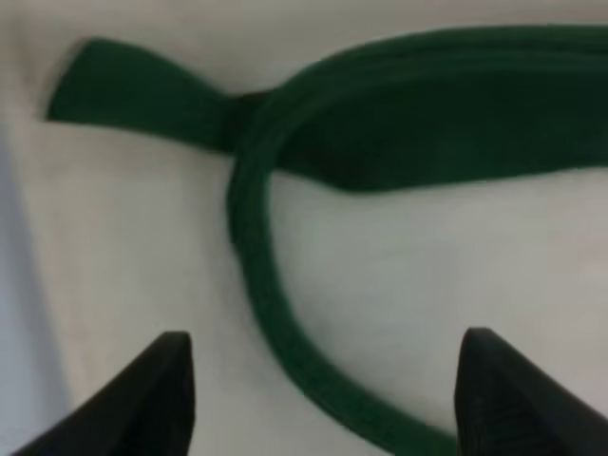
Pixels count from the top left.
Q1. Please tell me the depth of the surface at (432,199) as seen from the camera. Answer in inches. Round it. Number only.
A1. 8

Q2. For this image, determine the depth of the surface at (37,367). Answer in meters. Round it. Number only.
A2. 0.22

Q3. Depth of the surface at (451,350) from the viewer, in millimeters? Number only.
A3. 223

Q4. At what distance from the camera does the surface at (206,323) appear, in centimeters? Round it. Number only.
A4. 22

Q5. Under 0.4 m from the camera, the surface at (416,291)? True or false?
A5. true

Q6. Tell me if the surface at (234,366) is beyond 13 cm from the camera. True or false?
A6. true

